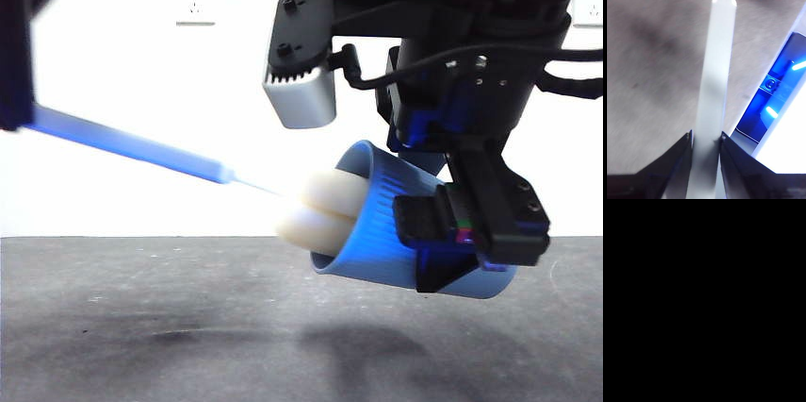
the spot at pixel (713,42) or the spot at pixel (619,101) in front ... the spot at pixel (713,42)
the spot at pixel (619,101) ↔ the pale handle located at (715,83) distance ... 20.6 centimetres
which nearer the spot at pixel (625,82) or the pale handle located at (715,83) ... the pale handle located at (715,83)
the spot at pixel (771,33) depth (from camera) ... 24.8 centimetres
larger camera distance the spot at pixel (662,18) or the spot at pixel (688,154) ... the spot at pixel (662,18)
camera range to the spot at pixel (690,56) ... 26.0 centimetres
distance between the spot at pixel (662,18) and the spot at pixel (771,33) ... 14.7 centimetres
